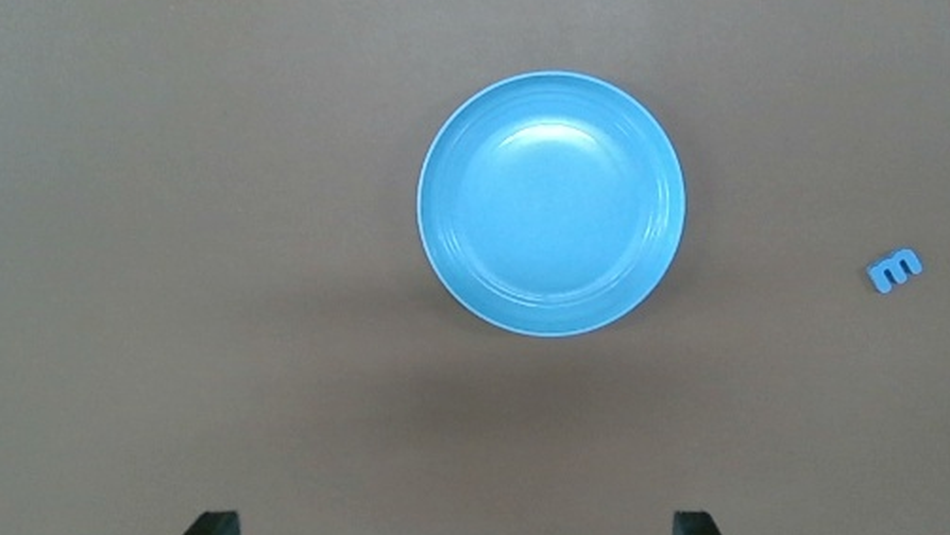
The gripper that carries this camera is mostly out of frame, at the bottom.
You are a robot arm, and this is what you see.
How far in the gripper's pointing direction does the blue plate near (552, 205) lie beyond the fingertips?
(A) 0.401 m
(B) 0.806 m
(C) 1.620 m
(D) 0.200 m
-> (A)
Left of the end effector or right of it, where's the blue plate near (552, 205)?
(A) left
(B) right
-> (B)
